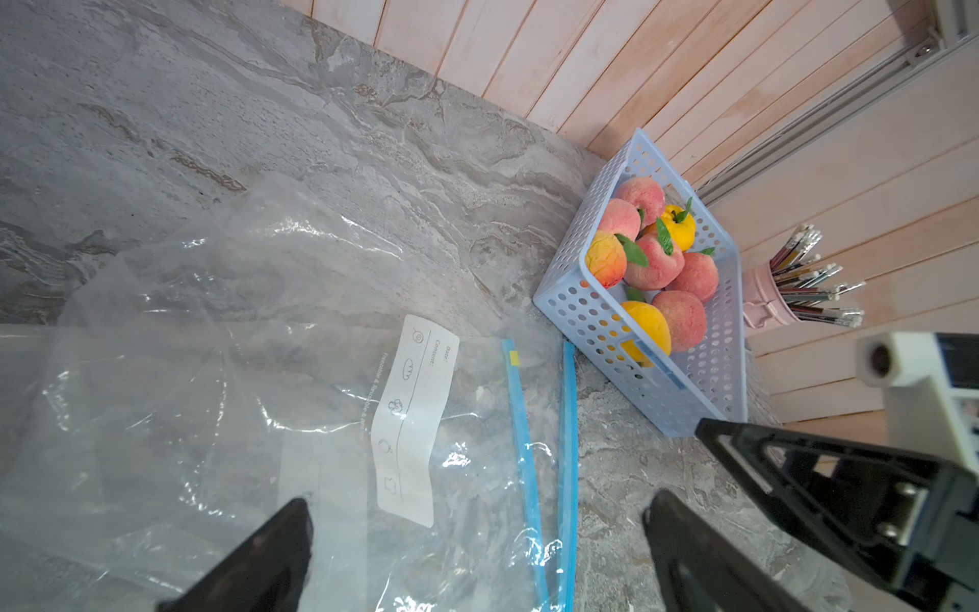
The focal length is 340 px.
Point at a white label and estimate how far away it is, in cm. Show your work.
Pixel: (419, 379)
Edges: (375, 414), (438, 423)
Apparent size = √((438 - 375)² + (423 - 414)²) = 64 px
Physical size ≈ 4.9 cm
Distance = focal length · physical size / apparent size = 340 · 4.9 / 64 = 26.0 cm
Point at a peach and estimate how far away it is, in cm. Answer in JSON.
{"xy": [681, 309], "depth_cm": 41.6}
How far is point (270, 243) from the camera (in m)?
0.251
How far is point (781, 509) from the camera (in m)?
0.191
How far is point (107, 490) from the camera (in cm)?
16.9
